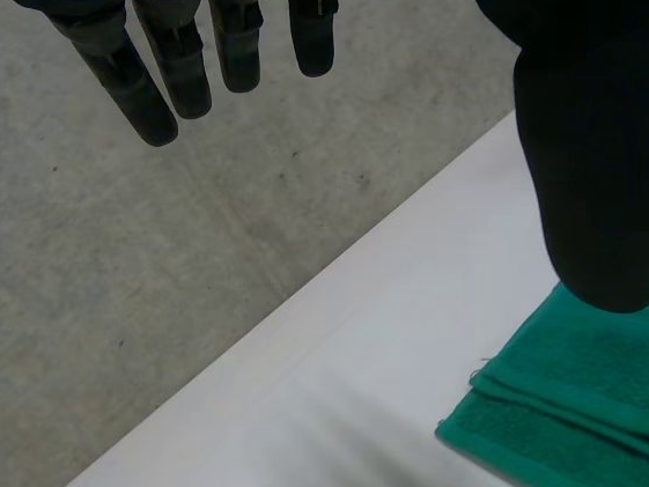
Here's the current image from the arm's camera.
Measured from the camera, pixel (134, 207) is 58.2cm away.
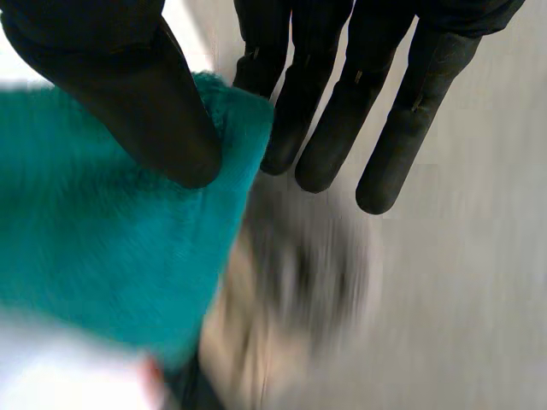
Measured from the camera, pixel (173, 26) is 50.8cm away.
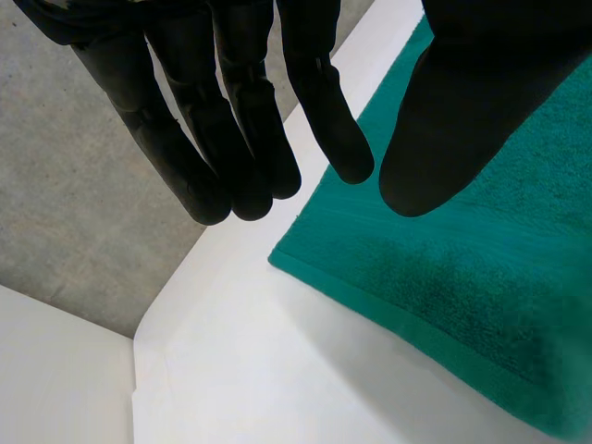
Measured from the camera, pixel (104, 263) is 60.3cm away.
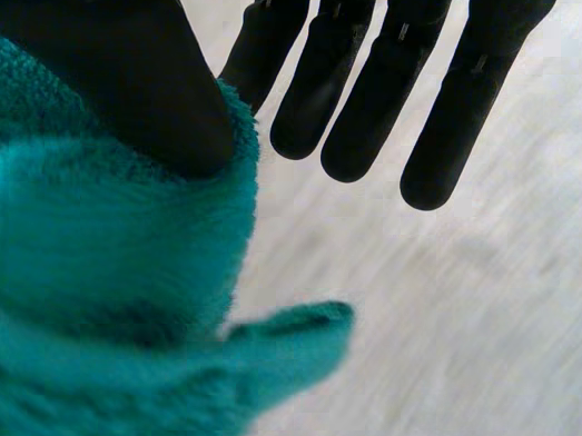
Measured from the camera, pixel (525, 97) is 53.2cm away.
